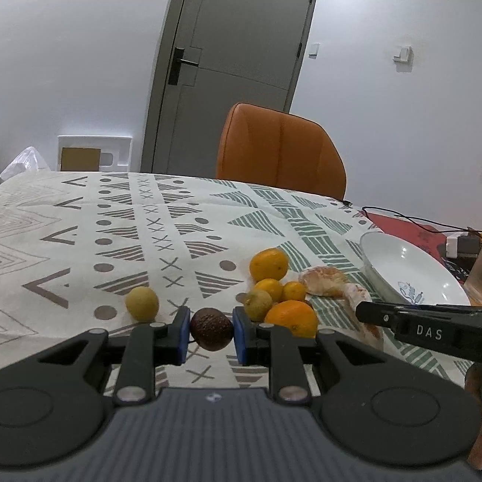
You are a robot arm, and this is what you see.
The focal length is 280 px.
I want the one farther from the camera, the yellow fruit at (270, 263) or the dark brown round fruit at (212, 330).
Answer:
The yellow fruit
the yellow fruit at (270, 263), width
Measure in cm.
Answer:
3.8 centimeters
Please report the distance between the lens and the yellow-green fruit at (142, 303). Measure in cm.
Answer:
19.8 centimeters
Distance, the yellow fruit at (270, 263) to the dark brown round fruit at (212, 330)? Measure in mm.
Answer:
148 millimeters
